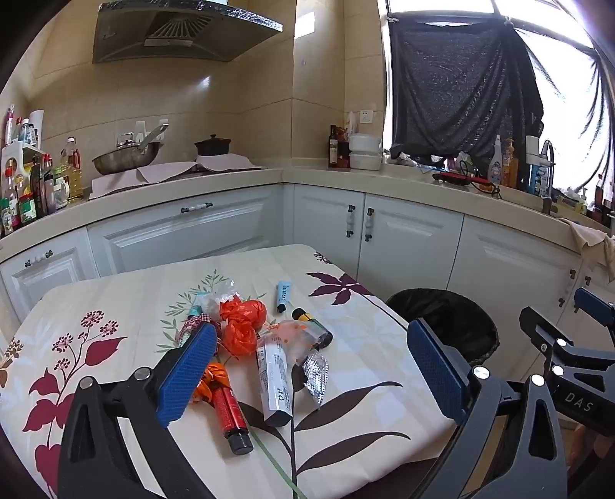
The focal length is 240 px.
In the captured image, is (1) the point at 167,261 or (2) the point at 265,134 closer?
(1) the point at 167,261

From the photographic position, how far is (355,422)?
0.187 m

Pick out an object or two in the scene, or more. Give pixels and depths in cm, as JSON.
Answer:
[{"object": "wok", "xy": [127, 157], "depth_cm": 61.9}, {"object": "black-and-yellow tube", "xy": [313, 326], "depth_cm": 27.3}, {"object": "light-blue tube", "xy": [283, 294], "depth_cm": 37.8}, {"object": "white tube", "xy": [274, 380], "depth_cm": 20.4}, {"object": "flowered tablecloth", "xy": [115, 292], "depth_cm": 36.6}, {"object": "red tube", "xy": [229, 411], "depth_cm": 17.4}]

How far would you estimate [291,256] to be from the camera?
552 mm

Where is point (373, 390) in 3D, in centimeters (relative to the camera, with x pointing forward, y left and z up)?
(22.4, -6.9, -14.6)

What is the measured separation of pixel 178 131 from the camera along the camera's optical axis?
1.013 meters

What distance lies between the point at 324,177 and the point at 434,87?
0.931 meters

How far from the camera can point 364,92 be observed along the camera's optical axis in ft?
3.738

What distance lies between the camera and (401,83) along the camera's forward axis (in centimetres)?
104.6

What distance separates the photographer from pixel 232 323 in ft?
0.874

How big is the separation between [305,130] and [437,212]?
0.803 metres

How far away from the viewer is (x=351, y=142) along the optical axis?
1136 millimetres

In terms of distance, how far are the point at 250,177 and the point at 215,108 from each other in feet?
2.401

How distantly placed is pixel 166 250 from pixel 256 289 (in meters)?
0.489

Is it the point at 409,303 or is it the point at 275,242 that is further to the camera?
the point at 275,242

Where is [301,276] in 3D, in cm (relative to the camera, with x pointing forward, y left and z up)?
(46.0, 1.9, -3.7)

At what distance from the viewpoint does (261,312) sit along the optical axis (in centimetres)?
30.8

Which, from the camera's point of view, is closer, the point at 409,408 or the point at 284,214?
the point at 409,408
